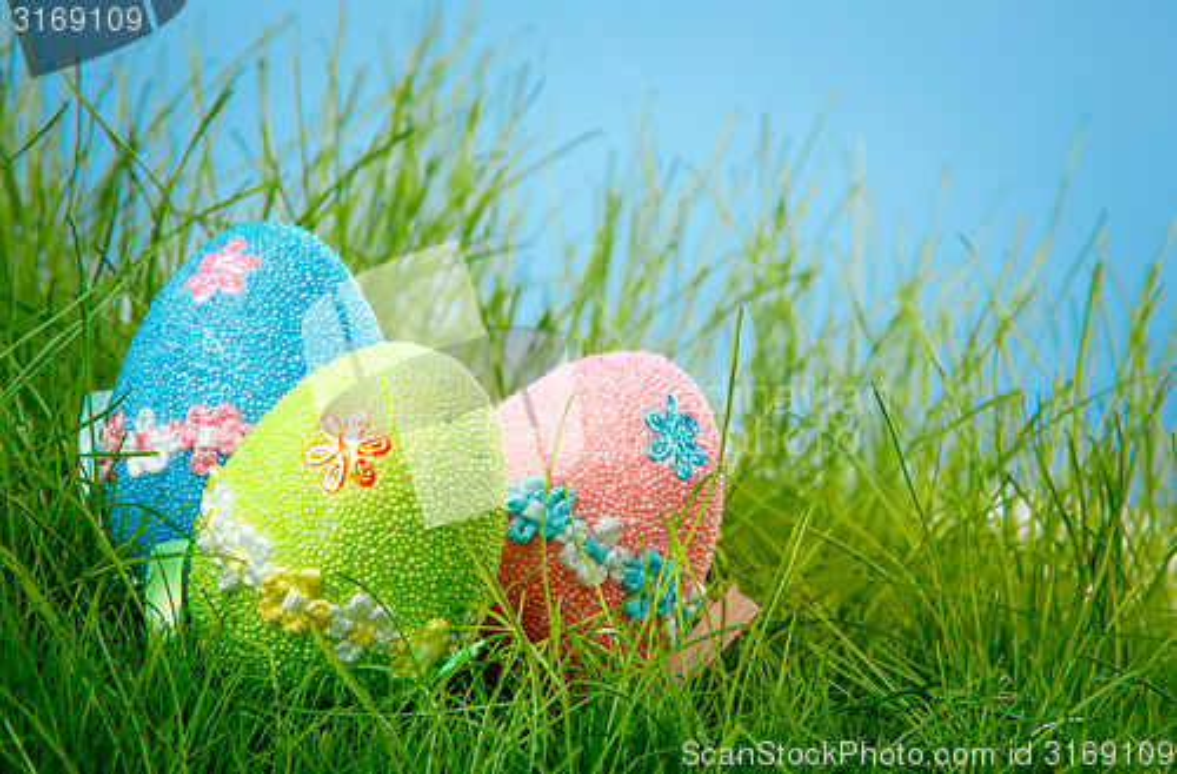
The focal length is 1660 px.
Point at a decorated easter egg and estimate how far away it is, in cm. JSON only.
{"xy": [356, 521], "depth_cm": 27.0}
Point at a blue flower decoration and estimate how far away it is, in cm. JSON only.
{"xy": [674, 438], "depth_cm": 30.3}
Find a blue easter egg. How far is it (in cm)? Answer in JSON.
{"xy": [220, 368], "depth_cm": 29.2}
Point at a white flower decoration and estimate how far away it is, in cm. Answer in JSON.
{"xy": [361, 629], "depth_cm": 27.2}
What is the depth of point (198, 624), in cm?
28.0
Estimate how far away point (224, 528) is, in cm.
27.5
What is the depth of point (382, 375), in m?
0.275
